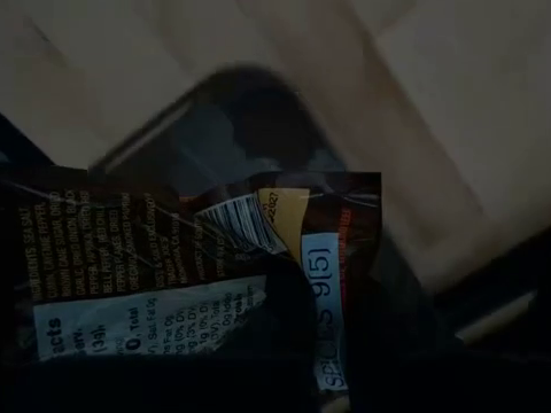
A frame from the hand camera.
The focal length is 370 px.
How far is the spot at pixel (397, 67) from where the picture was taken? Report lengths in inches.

8.2 inches, roughly.

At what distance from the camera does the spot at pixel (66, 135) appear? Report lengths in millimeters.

Around 242 millimeters.

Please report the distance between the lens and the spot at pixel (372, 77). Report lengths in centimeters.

Its depth is about 21.2 centimeters.

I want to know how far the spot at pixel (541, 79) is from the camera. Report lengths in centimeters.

Roughly 20.3 centimeters from the viewpoint.

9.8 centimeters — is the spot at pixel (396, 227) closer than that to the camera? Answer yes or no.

no

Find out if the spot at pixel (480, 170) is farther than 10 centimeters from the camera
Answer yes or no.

yes

